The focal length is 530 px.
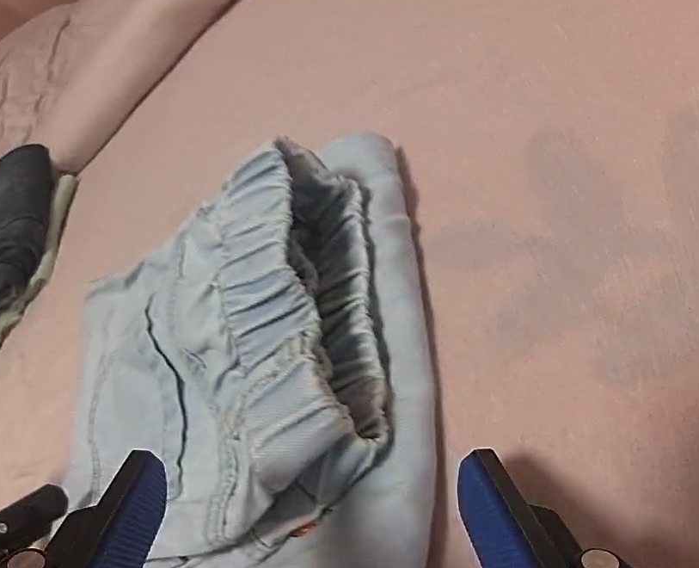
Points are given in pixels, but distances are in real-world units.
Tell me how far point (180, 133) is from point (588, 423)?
15.40 inches

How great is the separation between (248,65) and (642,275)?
33.0cm

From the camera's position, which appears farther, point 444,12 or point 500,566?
point 444,12

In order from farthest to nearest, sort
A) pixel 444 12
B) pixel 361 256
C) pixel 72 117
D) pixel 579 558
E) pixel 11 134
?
pixel 11 134 > pixel 72 117 > pixel 444 12 > pixel 361 256 > pixel 579 558

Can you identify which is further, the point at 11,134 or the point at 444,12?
the point at 11,134

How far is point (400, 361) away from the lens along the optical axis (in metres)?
0.148

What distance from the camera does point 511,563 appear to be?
78 mm

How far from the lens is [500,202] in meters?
0.150

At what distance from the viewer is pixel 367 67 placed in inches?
9.43

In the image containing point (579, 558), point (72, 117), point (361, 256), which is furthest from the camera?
point (72, 117)

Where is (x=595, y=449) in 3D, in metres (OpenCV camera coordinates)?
(0.054, 0.035, 0.103)

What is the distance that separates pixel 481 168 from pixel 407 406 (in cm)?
7.7

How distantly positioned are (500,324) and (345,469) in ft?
0.192

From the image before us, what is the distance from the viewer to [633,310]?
109mm

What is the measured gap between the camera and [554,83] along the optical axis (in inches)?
6.09

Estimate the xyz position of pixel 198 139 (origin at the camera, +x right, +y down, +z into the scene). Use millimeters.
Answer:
(-111, -108, 370)

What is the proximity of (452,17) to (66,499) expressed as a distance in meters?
0.321

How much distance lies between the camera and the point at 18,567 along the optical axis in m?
0.063

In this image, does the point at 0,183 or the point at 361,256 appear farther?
the point at 0,183

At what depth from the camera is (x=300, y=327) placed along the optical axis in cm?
15.2

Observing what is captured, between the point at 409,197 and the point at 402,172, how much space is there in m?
0.014

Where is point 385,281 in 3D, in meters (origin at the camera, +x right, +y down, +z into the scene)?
(0.011, -0.001, 0.166)

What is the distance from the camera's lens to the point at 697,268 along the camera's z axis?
10.1 centimetres
